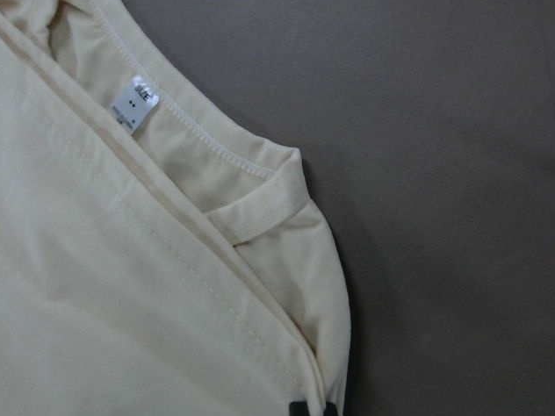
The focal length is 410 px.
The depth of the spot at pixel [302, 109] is 0.168 metres.
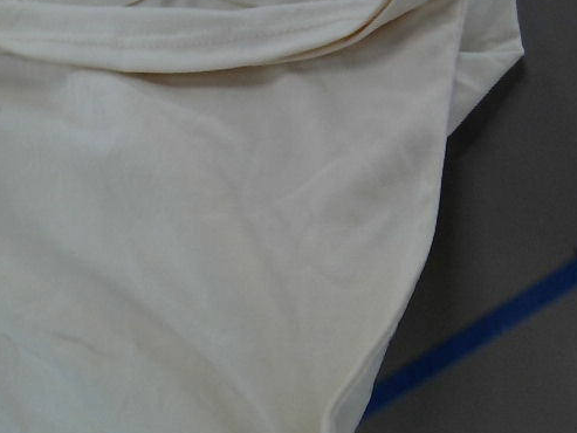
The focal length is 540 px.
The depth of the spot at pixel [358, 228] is 0.267 metres.
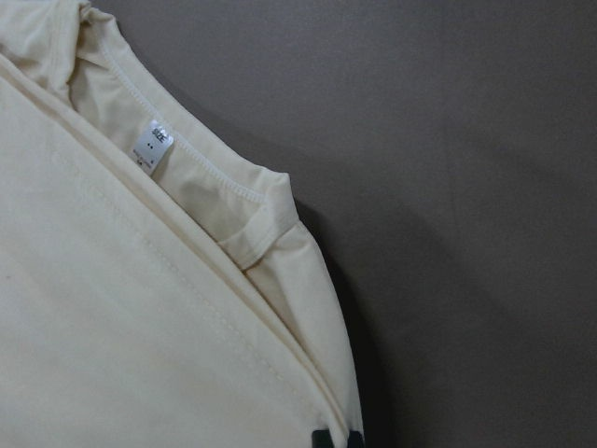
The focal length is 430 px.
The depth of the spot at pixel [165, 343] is 0.226 metres.
